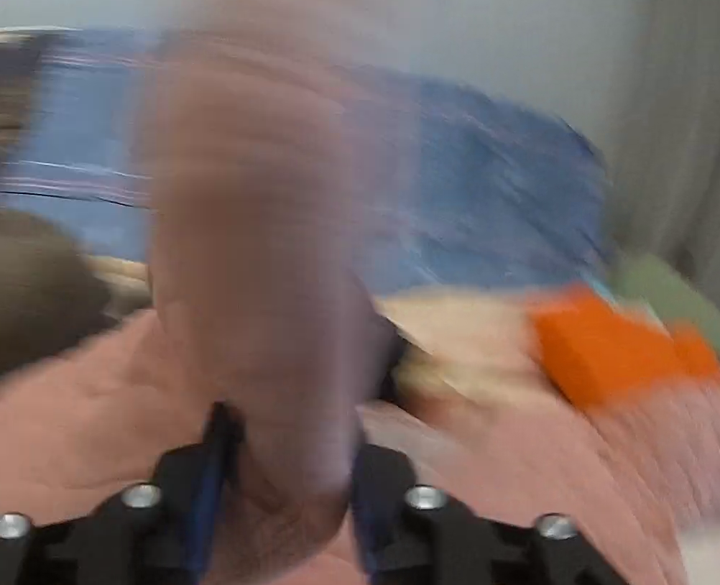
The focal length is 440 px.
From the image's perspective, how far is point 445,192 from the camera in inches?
41.01

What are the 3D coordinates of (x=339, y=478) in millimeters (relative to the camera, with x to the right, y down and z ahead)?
(-4, 47, 105)

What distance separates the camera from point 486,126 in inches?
43.34

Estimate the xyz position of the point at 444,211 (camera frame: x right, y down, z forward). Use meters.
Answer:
(0.204, -0.191, 1.028)

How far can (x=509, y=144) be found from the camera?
44.16 inches

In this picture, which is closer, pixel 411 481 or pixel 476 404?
pixel 411 481

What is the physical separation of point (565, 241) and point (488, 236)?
0.28 meters

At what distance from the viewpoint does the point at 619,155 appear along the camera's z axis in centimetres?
141.7

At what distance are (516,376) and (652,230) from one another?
113.6 cm

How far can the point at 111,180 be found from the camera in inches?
29.96

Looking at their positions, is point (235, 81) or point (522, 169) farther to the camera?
point (522, 169)

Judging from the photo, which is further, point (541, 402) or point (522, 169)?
point (522, 169)

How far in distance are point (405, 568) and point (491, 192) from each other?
3.658ft

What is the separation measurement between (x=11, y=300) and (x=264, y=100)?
0.25m

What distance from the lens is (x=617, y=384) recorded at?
1.443 feet

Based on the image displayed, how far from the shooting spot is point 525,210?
111.5cm

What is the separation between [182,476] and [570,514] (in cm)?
34.8

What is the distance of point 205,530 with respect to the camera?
2.84 inches

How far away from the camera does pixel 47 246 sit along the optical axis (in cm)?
24.4

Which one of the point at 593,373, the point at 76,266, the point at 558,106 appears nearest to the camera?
the point at 76,266

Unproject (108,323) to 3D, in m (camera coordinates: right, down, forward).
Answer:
(-0.185, 0.022, 0.289)

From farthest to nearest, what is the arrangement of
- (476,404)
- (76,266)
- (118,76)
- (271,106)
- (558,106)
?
(558,106) → (118,76) → (476,404) → (76,266) → (271,106)

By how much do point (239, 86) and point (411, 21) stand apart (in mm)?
1234
